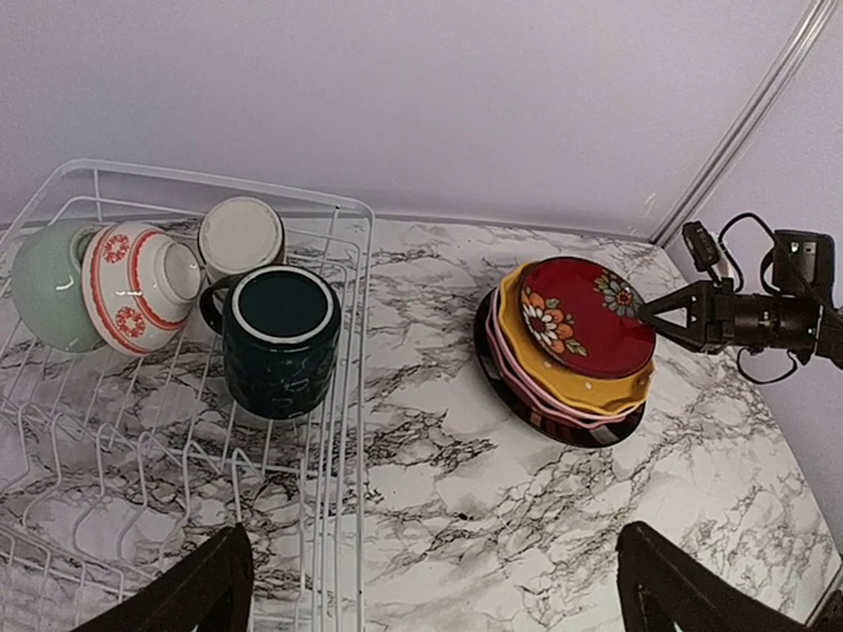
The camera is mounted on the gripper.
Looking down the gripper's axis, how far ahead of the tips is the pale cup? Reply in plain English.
About 24.3cm along the axis.
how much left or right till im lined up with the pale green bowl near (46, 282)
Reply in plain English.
For the pale green bowl: 29.1cm left.
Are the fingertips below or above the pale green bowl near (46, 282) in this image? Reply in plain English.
The fingertips appear below the pale green bowl near (46, 282) in the image.
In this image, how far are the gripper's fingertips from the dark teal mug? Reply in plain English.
Around 20.6cm, I'd say.
